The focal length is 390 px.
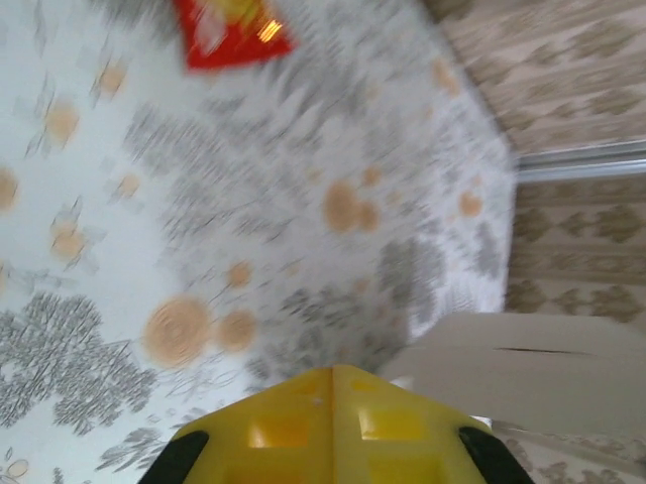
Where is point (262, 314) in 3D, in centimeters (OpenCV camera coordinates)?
(-4.5, 5.1, 28.1)

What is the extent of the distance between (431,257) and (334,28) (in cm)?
27.7

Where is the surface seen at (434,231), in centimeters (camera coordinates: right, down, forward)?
(13.3, -1.4, 48.5)

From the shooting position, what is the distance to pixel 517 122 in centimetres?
66.5

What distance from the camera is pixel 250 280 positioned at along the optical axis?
272mm

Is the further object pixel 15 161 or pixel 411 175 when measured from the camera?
pixel 411 175

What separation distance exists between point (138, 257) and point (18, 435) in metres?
0.094

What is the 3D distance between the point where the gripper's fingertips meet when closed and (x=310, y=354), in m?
0.233

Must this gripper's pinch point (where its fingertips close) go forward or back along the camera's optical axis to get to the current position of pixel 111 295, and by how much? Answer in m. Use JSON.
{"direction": "forward", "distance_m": 0.110}

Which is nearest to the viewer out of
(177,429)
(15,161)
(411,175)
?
(15,161)

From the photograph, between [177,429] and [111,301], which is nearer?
[111,301]

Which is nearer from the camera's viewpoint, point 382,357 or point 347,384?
point 347,384

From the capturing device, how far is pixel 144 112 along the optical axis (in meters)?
0.215

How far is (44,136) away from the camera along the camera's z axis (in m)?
0.181

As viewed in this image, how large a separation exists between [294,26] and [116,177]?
18.4cm

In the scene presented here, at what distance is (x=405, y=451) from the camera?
5.8 cm

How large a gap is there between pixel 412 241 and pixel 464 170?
0.590 feet

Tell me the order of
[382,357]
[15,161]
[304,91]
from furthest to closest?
1. [382,357]
2. [304,91]
3. [15,161]

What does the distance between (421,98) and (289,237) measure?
0.265m

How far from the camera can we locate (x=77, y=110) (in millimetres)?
190

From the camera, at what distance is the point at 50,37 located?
7.15 inches

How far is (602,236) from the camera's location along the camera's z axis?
67.6cm

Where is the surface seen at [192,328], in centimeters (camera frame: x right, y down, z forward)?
(-8.2, 5.2, 23.9)

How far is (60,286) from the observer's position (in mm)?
186

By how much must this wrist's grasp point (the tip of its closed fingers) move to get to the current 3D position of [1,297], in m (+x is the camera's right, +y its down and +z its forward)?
(-0.143, -0.010, 0.076)

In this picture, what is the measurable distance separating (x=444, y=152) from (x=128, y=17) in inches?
15.47

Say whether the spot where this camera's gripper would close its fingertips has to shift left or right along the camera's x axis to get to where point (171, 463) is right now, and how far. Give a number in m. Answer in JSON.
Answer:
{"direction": "left", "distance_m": 0.024}
